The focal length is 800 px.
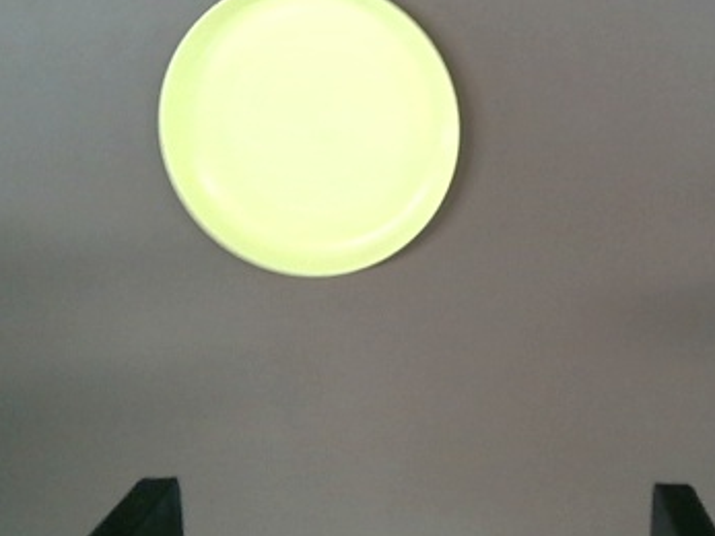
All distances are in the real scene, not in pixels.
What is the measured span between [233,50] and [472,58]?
146 mm

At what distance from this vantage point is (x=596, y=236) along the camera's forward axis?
0.497m

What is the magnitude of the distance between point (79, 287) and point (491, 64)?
0.311m

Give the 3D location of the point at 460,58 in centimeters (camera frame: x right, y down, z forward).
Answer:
(6.4, -12.9, 48.1)

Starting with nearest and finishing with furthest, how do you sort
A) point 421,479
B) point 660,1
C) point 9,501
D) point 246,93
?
point 660,1, point 246,93, point 421,479, point 9,501

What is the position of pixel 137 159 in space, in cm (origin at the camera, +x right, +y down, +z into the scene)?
(-13.9, -7.1, 53.5)

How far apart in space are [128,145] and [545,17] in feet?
0.905

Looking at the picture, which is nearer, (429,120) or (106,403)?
(429,120)

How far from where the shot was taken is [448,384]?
1.781ft

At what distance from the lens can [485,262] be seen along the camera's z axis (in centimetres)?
51.4

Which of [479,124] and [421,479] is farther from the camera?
[421,479]

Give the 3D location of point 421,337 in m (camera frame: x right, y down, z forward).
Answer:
(0.044, 0.045, 0.536)

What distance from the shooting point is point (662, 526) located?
135mm

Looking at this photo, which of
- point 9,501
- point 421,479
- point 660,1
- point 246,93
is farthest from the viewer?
point 9,501

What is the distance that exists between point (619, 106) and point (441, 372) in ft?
0.691

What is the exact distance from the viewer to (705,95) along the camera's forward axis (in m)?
0.460

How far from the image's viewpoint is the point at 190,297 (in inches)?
21.89

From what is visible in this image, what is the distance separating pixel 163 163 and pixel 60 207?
3.02 inches

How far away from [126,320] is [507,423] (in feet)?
0.875

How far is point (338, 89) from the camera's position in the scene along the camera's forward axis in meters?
0.494

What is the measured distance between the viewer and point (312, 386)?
560mm

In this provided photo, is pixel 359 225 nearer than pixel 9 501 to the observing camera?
Yes

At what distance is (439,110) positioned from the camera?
48.4 cm
